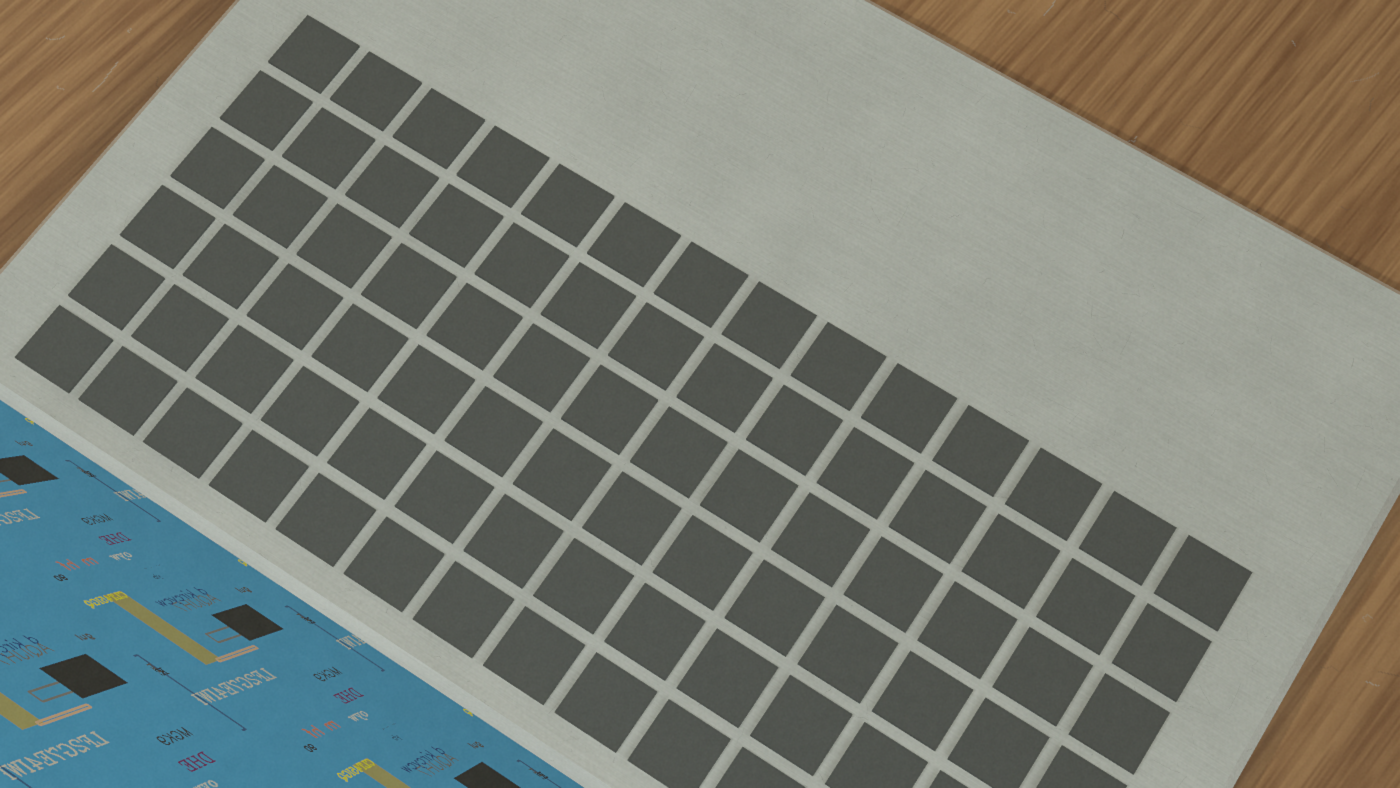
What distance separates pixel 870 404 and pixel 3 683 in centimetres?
20.7

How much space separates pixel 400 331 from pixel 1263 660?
0.208m

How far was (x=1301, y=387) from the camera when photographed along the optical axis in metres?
0.494

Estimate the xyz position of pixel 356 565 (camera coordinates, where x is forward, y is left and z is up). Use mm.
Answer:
(476, 76, -38)

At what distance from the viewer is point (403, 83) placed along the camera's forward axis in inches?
20.64

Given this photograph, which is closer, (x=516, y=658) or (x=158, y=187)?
(x=516, y=658)

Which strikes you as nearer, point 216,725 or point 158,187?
point 216,725

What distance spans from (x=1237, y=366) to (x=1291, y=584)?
0.174ft

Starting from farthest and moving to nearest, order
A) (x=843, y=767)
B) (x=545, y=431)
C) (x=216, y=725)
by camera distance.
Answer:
(x=545, y=431), (x=843, y=767), (x=216, y=725)

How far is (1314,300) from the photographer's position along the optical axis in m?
0.502

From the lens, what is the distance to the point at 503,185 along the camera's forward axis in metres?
0.513

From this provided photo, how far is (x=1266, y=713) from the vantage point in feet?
1.524

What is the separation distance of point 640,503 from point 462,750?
2.96 inches

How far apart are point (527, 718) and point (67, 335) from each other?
0.466 feet

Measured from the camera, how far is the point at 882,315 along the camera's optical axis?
0.501 m

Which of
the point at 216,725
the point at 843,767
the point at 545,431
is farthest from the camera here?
the point at 545,431

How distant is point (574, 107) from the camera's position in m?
0.523

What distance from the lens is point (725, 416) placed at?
49.0 cm

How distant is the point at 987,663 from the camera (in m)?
0.467

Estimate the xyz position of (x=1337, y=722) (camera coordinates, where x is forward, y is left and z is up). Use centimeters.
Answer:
(47.6, -14.1, -7.3)

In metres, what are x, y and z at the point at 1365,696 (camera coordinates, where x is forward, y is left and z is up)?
(0.478, -0.148, -0.067)
